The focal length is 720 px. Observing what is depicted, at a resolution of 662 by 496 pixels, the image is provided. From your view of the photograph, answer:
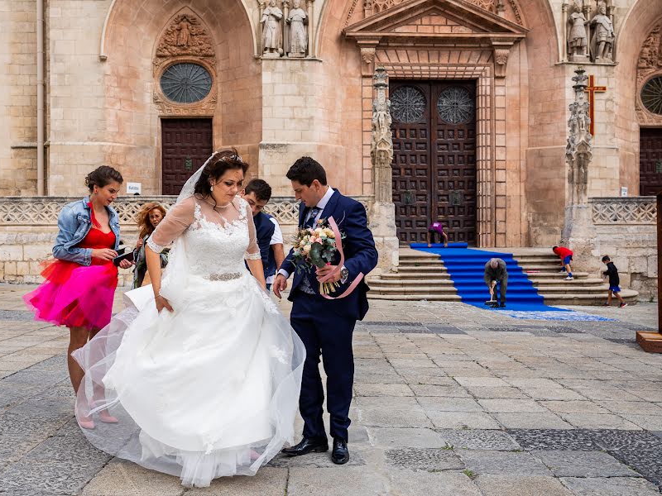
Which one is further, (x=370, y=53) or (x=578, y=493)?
(x=370, y=53)

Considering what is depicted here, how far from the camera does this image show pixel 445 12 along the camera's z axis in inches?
871

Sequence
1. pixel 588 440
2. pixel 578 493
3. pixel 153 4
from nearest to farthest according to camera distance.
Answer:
pixel 578 493 < pixel 588 440 < pixel 153 4

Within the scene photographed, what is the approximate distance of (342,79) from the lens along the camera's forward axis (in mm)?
22177

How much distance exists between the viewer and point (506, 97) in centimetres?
2272

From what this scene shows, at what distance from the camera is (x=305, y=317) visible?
4.64 metres

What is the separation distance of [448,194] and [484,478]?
1923 centimetres

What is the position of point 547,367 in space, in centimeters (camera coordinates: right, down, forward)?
(239, 132, 794)

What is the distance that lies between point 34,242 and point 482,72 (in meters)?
14.2

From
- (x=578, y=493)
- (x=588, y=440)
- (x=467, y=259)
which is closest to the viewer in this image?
(x=578, y=493)

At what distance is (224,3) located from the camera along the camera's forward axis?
21.8 m

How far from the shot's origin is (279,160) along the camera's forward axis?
2070 cm

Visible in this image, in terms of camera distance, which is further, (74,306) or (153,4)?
(153,4)

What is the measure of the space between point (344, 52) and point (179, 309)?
19.0m

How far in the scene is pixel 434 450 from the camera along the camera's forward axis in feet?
15.6

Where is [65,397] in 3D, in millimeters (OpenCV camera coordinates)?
(-2256, 1271, 6071)

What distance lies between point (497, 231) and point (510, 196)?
1195 mm

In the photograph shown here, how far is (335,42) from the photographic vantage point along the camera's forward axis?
21846mm

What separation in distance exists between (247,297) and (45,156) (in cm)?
1927

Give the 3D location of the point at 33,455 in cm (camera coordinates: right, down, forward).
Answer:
(-188, 132, 451)

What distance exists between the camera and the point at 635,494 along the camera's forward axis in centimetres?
398

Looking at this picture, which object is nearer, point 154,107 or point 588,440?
point 588,440

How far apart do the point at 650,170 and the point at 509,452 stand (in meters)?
21.6
